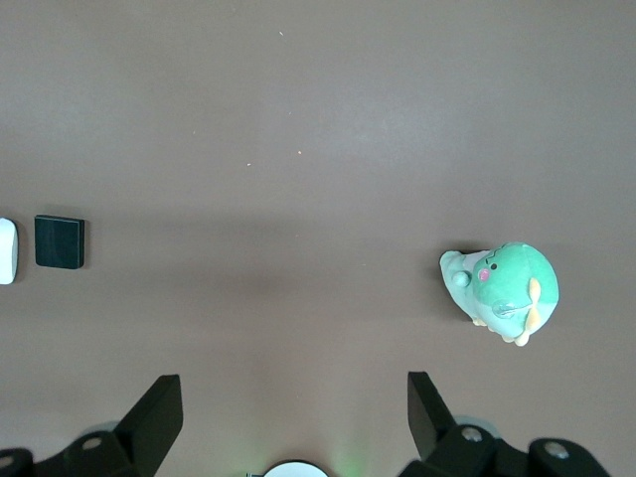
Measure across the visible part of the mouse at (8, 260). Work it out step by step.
True size ≈ 10.7 cm
Edge pixels: (8, 220), (8, 283)
Size in pixels = 283 - 220 = 63 px
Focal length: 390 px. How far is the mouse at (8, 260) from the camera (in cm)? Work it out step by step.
Distance = focal length · true size / size in pixels = 390 · 10.7 / 63 = 66.2 cm
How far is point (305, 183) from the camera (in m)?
0.620
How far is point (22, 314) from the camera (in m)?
0.664
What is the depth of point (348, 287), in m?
0.653
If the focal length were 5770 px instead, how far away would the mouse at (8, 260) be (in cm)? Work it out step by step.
Distance = focal length · true size / size in pixels = 5770 · 10.7 / 63 = 980.0 cm
